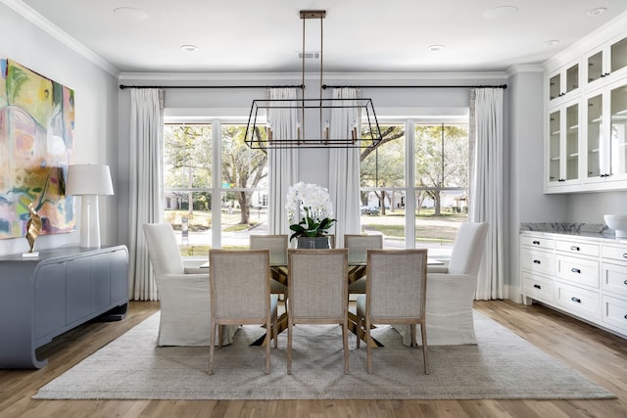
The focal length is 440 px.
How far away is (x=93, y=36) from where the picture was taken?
4.36 m

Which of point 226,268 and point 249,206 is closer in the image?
point 226,268

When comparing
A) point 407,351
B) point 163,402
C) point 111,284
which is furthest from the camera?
point 111,284

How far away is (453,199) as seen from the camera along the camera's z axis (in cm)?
570

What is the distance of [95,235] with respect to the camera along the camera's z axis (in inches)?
167

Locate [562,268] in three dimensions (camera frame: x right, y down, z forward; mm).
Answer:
(2501, 599, 4418)

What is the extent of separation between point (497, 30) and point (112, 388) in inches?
172

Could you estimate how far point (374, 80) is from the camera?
556cm

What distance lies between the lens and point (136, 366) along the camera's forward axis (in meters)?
3.10

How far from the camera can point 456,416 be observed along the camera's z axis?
2.39 metres

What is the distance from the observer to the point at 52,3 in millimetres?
3613

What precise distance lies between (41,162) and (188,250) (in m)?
2.22

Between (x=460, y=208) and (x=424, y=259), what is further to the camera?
(x=460, y=208)

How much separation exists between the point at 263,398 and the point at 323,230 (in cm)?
149

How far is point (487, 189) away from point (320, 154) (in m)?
2.09

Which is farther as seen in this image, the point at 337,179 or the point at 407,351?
the point at 337,179

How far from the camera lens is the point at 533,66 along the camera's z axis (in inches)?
206

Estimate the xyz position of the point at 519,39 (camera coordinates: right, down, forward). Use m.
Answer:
(2.08, -1.71, 4.43)

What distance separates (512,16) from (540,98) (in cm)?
174

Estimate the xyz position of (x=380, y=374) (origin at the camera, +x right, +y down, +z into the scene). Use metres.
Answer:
(0.45, 1.11, 2.96)

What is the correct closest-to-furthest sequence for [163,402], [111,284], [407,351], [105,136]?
[163,402]
[407,351]
[111,284]
[105,136]

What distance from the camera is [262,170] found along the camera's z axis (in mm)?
5719

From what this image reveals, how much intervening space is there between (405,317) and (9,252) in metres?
3.12
